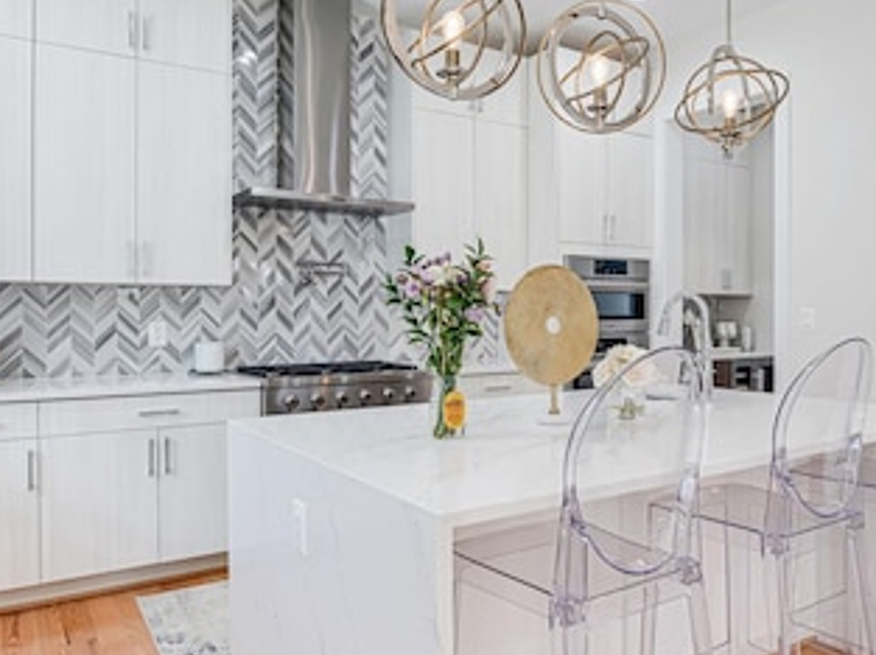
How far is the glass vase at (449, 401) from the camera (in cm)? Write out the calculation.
Edge pixels: (451, 372), (449, 438)
Actual size ≈ 17.0 cm
Size in pixels = sqrt((451 - 449)^2 + (438 - 372)^2) = 66 px
Focal length ≈ 770 px
Distance = focal length * actual size / size in pixels = 770 * 17.0 / 66 = 198.3 cm
